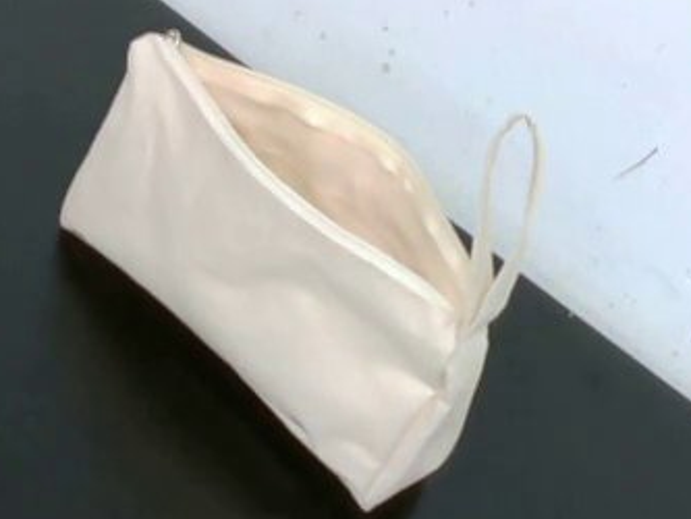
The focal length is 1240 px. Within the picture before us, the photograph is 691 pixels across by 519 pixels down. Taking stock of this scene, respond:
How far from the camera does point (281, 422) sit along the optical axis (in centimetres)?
50.5

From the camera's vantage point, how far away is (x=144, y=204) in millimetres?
504

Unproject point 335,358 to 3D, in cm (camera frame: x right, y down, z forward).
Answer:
(-0.4, 3.7, 47.2)

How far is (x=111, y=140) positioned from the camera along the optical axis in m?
0.52

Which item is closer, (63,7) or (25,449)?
(25,449)

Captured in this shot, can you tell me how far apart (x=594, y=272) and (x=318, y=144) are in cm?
26.2

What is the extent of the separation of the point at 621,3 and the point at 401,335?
0.27m

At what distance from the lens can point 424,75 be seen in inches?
27.90

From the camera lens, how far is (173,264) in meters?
0.50

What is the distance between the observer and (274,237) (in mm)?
474

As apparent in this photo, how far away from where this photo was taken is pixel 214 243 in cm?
48.8

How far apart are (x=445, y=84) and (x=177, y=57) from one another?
245 millimetres

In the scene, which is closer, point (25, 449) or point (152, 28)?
point (25, 449)

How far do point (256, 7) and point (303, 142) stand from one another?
0.26 m

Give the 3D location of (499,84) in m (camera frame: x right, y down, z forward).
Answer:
(0.085, -0.097, 0.691)

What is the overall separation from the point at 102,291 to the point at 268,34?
0.27 m

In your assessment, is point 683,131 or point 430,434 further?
point 683,131

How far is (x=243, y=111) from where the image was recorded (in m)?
0.50

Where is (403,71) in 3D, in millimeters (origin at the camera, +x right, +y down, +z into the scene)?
(33, -107, 714)

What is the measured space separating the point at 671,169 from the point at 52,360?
35.1cm

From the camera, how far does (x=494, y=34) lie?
680 millimetres
